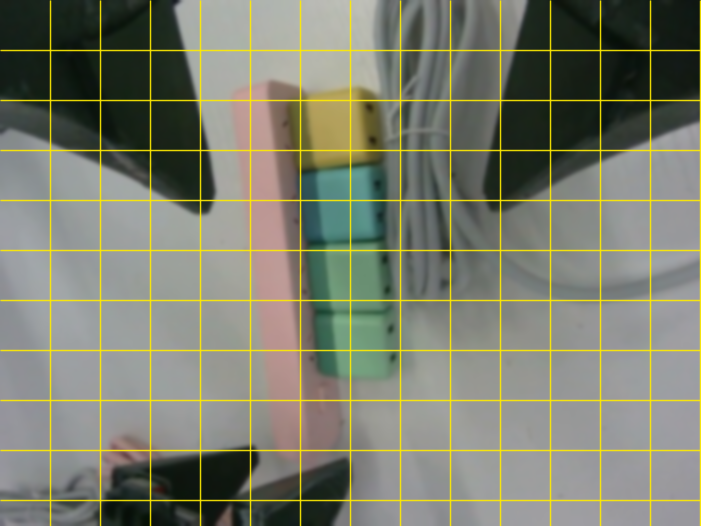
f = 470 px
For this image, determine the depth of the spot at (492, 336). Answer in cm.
26.8
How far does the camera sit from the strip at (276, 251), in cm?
26.8
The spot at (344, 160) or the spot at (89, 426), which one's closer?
spot at (344, 160)
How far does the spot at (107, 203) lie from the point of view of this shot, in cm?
37.9
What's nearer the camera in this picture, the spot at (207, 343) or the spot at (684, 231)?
spot at (684, 231)
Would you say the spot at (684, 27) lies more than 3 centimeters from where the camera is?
Yes
